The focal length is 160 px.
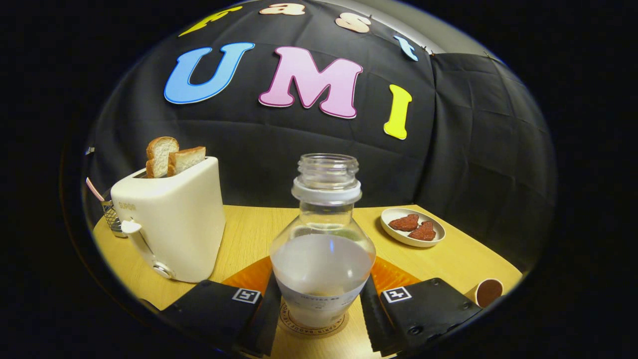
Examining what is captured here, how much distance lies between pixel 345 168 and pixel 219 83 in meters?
0.541

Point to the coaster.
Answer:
(311, 326)

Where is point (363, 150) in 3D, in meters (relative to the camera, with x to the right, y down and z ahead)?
(0.158, -0.163, 0.619)

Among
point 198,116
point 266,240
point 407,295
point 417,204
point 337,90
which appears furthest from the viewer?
point 417,204

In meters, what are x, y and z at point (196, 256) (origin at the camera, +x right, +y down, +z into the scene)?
(-0.154, 0.097, 0.134)

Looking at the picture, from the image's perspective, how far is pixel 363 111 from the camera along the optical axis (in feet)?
1.845

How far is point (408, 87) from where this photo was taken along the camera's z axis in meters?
0.628

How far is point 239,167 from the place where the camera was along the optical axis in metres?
0.449

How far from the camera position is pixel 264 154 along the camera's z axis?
0.470m

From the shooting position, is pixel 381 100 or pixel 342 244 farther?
pixel 381 100

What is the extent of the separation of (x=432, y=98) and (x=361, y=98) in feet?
2.178

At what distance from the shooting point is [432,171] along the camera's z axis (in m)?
0.853

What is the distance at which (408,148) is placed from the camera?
0.744 metres

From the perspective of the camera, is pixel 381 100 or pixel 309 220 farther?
pixel 381 100

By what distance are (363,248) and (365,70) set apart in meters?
0.750

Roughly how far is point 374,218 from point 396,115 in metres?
0.549

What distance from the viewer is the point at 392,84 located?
0.581 metres

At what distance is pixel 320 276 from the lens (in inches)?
2.91

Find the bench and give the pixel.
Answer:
(463, 257)
